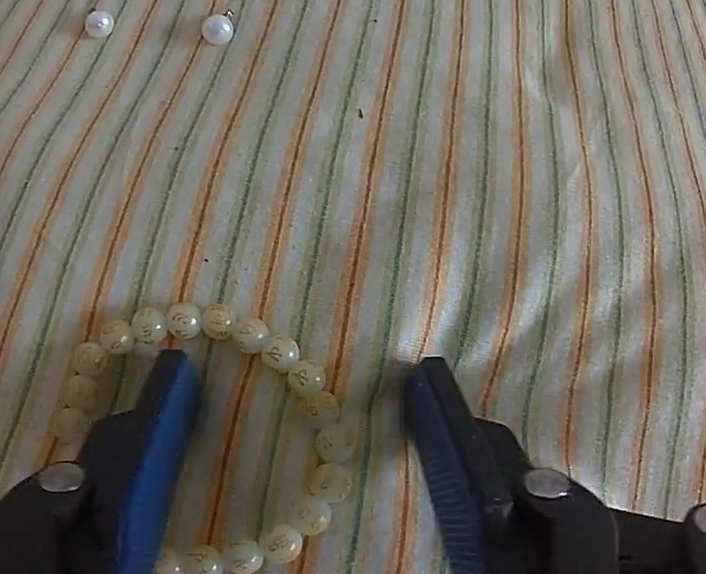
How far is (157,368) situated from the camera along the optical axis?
0.364 feet

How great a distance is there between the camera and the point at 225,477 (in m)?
0.113

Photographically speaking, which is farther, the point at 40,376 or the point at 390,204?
the point at 390,204

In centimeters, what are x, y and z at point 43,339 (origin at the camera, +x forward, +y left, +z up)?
(11.8, 6.7, -1.3)

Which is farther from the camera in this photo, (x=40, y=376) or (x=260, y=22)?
(x=260, y=22)

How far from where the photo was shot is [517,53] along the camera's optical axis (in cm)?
16.2

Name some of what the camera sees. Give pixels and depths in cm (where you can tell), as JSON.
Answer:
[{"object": "striped bedcover", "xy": [532, 142], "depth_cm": 14.7}, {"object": "pale bead bracelet", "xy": [209, 442]}]

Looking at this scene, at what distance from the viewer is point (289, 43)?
0.505 ft

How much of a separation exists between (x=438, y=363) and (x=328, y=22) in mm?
102

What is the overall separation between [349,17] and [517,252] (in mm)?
83

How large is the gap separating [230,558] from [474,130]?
0.377 feet

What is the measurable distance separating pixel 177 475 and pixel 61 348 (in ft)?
0.132

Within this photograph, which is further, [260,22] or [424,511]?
[260,22]

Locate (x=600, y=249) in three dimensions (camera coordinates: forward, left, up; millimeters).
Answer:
(137, -61, 8)

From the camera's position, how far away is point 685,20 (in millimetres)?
176

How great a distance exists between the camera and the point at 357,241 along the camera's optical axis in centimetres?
13.3

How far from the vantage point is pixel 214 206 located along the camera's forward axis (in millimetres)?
134

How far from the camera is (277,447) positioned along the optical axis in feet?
0.380
